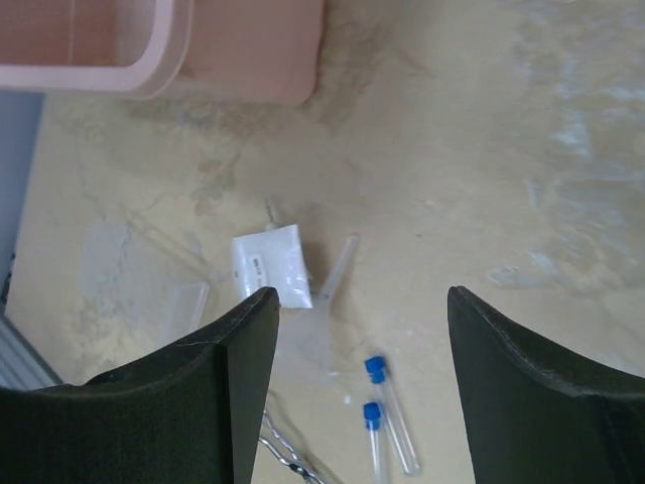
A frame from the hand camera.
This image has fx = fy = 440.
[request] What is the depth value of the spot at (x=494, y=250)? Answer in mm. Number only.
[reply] 261
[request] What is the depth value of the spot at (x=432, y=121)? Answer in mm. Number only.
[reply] 280
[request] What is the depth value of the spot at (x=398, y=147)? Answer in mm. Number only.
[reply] 293
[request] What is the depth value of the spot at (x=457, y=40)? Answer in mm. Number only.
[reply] 268
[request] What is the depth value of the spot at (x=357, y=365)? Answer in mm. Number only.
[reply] 321
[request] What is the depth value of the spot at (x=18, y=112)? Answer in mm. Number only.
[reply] 577
